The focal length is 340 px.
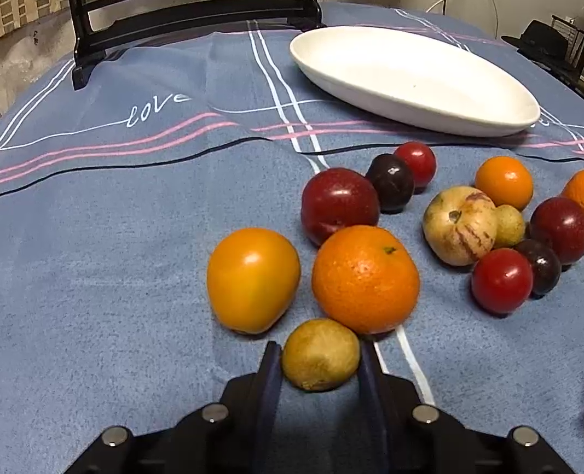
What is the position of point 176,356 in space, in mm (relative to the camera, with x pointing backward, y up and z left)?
(-126, -48, 48)

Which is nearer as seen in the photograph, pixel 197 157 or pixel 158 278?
pixel 158 278

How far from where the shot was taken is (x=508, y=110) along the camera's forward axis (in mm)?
279

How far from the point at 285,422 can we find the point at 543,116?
40.7 centimetres

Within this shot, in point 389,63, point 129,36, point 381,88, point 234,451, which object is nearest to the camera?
point 234,451

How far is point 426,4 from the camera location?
3.169 ft

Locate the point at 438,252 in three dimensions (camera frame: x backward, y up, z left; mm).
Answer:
(-156, -7, -73)

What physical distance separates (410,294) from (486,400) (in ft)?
0.190

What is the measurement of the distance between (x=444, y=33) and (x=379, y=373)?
1.932 ft

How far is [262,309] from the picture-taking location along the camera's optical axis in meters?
0.121

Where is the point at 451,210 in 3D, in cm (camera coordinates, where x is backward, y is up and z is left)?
(-15.4, 1.5, -7.9)

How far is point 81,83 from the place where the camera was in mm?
344

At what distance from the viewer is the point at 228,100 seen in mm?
277

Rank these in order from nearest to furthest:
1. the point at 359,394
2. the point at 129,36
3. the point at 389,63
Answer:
1. the point at 359,394
2. the point at 389,63
3. the point at 129,36

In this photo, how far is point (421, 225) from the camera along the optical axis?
0.179 metres

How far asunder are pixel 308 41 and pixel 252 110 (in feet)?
0.410

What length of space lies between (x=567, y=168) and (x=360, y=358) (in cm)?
28.1

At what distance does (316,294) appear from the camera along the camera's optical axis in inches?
4.96

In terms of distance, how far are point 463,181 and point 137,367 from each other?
8.68 inches

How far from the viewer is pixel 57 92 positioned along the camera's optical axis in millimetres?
332

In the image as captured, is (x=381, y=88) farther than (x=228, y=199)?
Yes

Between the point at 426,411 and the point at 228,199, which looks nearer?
the point at 426,411

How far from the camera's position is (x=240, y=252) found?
0.122 meters
